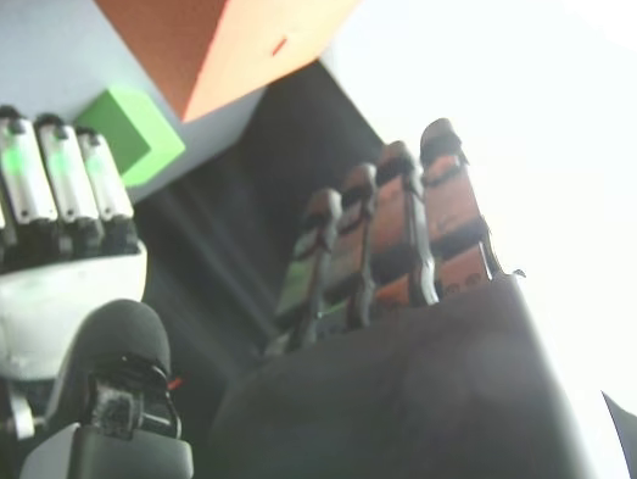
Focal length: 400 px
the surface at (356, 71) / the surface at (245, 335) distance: 57.0 centimetres
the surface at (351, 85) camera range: 65.2 centimetres
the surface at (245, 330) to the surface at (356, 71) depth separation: 24.0 centimetres
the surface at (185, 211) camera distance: 85.0 centimetres
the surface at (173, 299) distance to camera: 83.8 centimetres
